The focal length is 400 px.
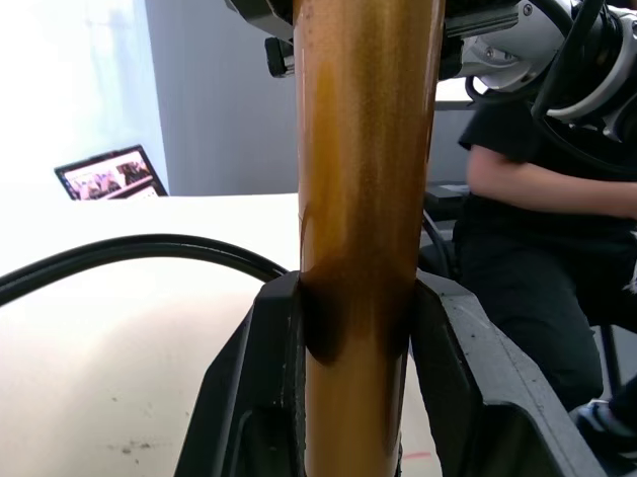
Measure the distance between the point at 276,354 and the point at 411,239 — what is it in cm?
3.5

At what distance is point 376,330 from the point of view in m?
0.08

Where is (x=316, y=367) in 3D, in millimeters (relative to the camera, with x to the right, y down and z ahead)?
(-1, 30, 92)

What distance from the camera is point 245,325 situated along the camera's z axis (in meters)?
0.07

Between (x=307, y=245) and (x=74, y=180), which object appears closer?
(x=307, y=245)

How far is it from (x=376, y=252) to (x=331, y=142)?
2.3 centimetres

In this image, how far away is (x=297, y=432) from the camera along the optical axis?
0.06 meters

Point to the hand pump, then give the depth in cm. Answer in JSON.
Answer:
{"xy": [363, 200], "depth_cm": 7.5}

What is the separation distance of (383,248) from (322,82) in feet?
0.11

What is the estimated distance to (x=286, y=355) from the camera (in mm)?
65

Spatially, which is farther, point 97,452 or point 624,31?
point 624,31

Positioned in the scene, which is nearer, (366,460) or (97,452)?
(366,460)

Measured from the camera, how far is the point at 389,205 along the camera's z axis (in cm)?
7.5

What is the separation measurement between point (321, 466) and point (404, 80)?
91 millimetres

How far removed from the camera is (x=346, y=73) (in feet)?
0.23

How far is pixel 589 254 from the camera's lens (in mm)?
854

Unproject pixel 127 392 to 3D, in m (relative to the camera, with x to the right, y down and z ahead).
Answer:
(-0.104, 0.083, 0.214)

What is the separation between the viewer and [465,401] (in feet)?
0.20
